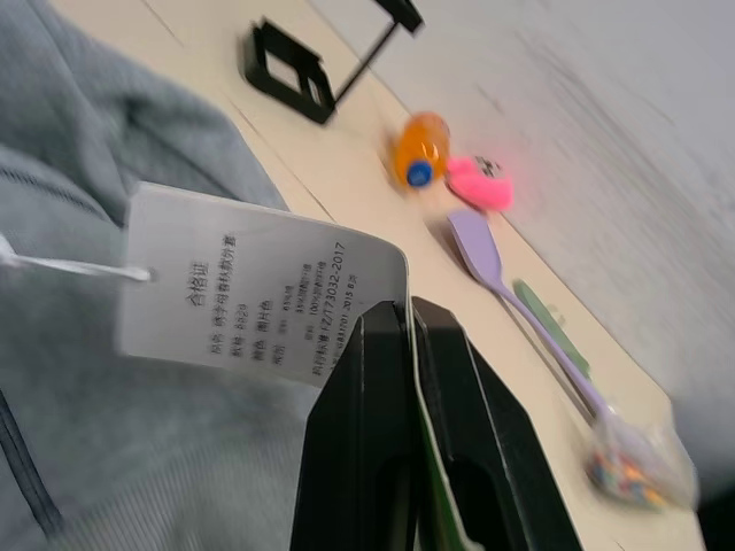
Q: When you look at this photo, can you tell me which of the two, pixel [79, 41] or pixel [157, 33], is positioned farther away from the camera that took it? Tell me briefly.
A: Probably pixel [157, 33].
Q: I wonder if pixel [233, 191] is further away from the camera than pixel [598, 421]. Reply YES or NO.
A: NO
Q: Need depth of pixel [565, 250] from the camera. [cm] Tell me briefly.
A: Maybe 63.9 cm.
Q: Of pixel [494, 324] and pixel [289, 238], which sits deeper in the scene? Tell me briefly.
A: Pixel [494, 324] is the farther one.
